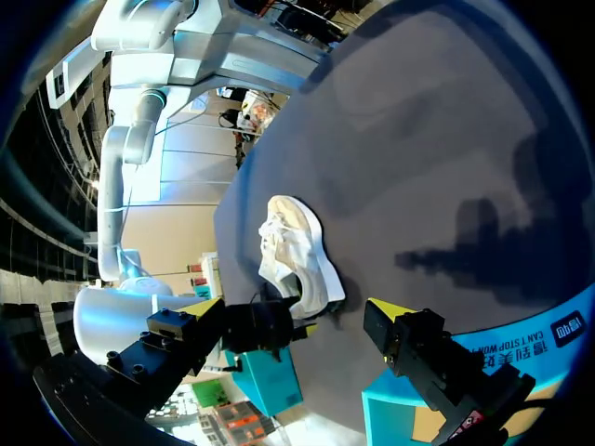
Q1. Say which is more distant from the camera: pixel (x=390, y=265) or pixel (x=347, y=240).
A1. That would be pixel (x=347, y=240).

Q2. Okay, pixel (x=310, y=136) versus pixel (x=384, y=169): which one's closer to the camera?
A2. Should be pixel (x=384, y=169).

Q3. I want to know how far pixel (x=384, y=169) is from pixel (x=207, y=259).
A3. Somewhere around 186.8 centimeters.

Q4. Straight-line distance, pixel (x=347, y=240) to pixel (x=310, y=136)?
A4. I'd say 25.7 centimeters.

